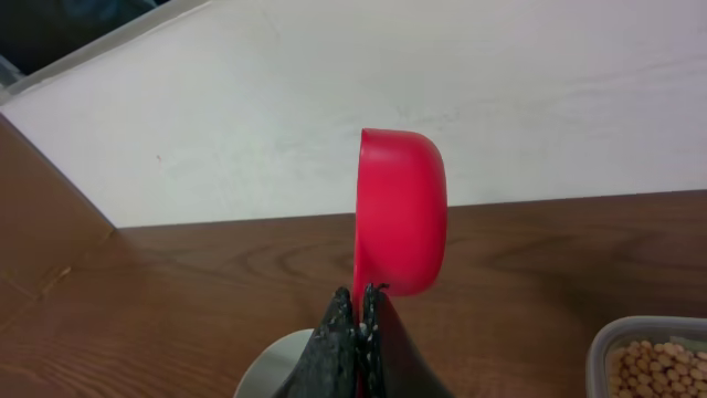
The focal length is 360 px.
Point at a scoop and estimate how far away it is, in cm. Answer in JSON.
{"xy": [401, 191], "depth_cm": 10.3}
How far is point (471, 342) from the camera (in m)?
0.362
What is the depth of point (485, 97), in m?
0.419
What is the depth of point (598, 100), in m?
0.382
